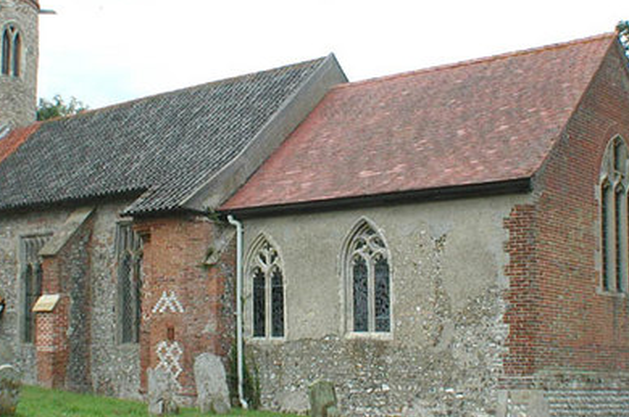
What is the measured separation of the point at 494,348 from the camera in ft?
59.7

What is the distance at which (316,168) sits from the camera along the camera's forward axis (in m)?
22.4

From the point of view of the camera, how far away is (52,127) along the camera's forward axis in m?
33.3

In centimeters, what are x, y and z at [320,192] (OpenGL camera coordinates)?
(12, 34, -2106)

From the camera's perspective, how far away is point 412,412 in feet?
62.5

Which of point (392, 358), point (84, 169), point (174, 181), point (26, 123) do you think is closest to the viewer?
point (392, 358)

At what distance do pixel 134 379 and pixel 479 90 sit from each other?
1061 cm

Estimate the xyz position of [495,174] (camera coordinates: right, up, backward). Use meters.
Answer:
(3.33, 0.62, -18.39)

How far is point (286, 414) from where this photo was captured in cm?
2037

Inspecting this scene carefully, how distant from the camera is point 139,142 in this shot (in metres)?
27.7

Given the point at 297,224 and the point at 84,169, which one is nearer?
the point at 297,224

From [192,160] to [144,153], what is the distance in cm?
277

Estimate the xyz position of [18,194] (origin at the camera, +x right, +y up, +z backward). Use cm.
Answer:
(-845, 42, -2863)

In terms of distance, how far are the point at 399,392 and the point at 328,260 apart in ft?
10.5

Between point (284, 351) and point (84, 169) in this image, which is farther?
point (84, 169)

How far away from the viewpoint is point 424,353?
19.1 metres

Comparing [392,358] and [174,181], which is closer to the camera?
[392,358]

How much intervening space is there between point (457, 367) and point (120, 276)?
10050mm

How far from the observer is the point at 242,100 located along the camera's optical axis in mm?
26904

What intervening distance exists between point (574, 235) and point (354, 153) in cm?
535

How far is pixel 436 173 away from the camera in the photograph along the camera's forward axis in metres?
19.5

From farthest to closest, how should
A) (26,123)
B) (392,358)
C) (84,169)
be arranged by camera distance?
(26,123), (84,169), (392,358)

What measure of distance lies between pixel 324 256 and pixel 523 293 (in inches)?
182
